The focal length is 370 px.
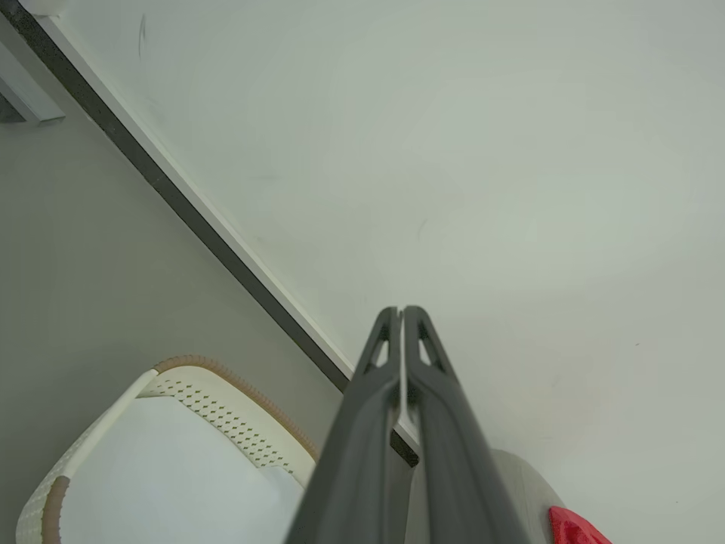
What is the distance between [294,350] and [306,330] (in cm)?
5.8

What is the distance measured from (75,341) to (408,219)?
1.601 feet

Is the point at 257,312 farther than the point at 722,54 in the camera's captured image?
Yes

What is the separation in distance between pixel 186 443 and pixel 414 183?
0.481 metres

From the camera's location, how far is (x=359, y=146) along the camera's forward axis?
575 mm

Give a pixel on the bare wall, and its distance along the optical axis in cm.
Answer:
(588,188), 53.0 cm

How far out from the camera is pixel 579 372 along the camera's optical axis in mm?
686

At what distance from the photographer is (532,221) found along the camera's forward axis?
1.872ft

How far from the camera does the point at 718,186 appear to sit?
48.6 cm

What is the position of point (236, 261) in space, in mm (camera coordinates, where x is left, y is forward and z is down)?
(237, 718, -19)

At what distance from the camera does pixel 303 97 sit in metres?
0.558

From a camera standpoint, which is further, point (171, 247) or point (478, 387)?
point (478, 387)

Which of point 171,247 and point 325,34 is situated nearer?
point 325,34

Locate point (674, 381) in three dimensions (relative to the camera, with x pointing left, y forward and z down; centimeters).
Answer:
(-61.3, 65.0, 21.4)

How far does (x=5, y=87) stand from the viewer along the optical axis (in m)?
0.469

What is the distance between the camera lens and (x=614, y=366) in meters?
0.664

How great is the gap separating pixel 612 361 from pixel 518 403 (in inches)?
8.22

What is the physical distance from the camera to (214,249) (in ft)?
2.337
